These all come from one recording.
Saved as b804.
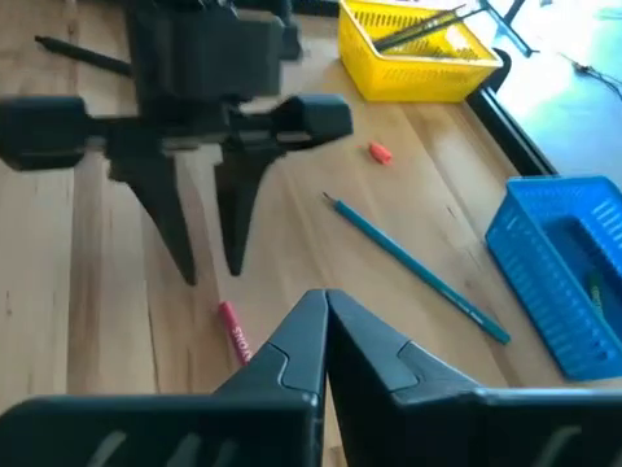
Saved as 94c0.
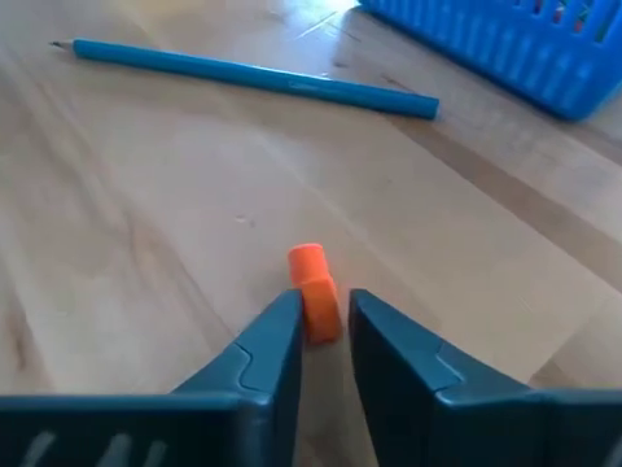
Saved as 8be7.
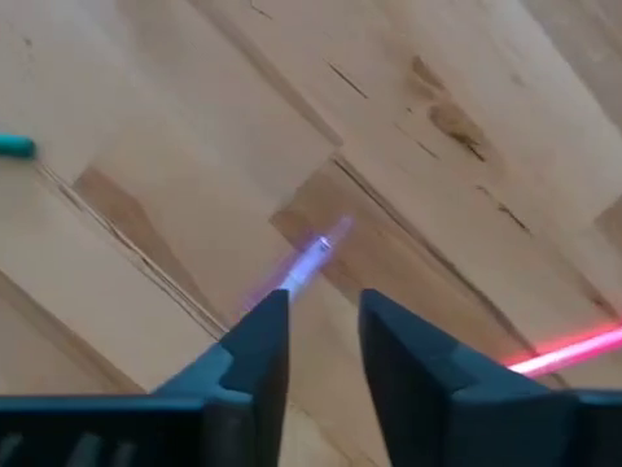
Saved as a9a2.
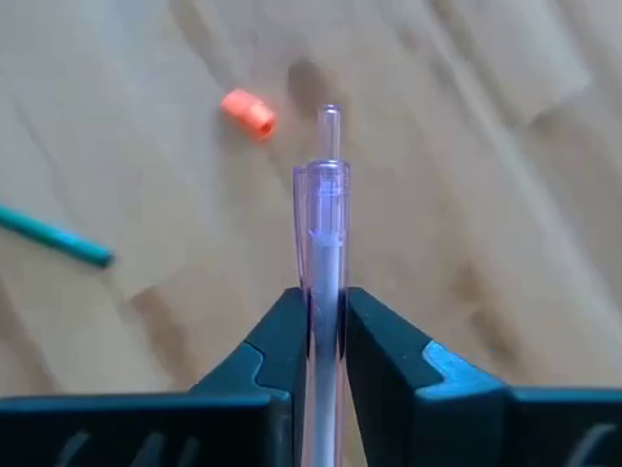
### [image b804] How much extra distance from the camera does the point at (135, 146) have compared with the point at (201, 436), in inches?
6.5

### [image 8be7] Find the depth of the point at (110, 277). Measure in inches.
6.5

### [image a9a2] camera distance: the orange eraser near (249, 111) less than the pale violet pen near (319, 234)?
nope

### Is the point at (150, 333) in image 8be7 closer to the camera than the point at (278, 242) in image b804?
yep

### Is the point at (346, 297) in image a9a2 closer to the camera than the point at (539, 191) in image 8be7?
yep

